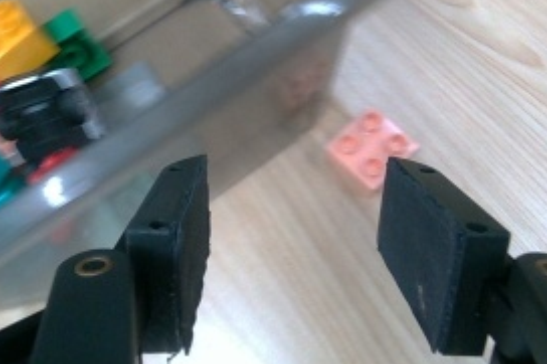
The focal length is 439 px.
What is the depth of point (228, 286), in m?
0.221
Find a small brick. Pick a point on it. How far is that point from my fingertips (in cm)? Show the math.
Where the fingertips would meet: pixel (287, 197), depth ≈ 11.2 cm
Small brick: pixel (370, 149), depth ≈ 21.0 cm
Forward = object depth - fingertip depth = 21.0 - 11.2 = 9.8 cm
Right of the fingertips ≈ 4.8 cm
Down from the fingertips ≈ -1.7 cm
Straight-line distance = √(forward² + right² + down²) = √(9.8² + 4.8² + (-1.7)²) = 11.0 cm
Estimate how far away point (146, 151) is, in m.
0.109
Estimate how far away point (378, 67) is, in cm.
24.1
